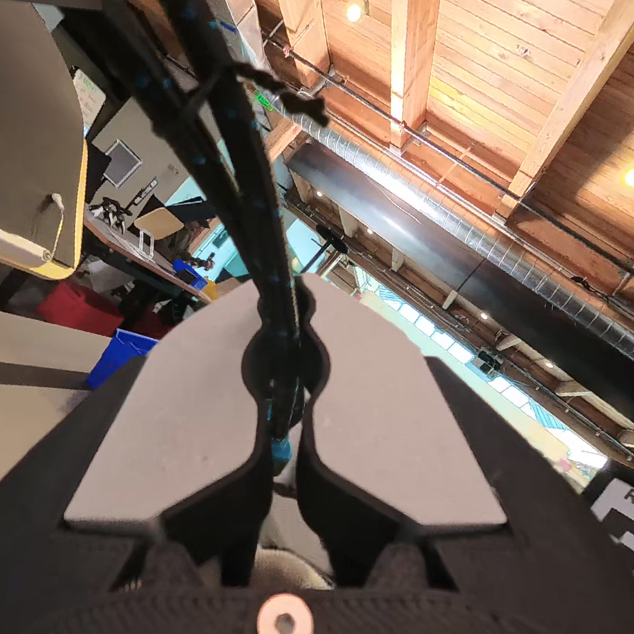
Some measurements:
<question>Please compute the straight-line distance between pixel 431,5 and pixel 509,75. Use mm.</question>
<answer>765 mm</answer>
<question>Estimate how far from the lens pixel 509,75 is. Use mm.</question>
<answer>3393 mm</answer>
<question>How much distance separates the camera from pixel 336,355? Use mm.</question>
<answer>94 mm</answer>
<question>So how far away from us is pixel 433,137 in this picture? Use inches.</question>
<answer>184.2 in</answer>
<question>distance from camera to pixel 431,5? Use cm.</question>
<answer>317.6 cm</answer>
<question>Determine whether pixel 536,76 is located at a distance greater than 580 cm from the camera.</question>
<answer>nope</answer>
